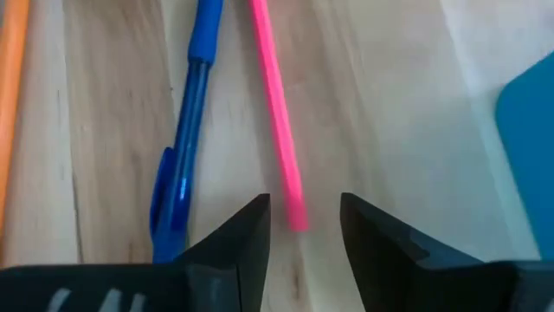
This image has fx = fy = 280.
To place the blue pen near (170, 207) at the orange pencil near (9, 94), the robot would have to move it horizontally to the left in the image.
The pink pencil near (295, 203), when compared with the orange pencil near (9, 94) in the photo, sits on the right.
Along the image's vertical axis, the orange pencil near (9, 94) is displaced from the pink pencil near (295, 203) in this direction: up.
